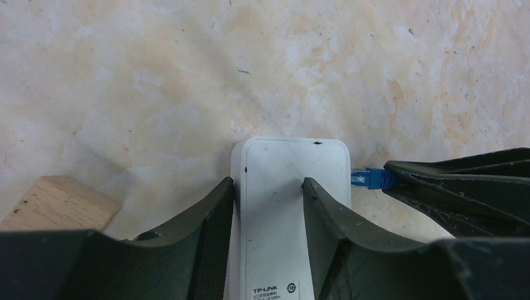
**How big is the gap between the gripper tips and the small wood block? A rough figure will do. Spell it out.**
nine centimetres

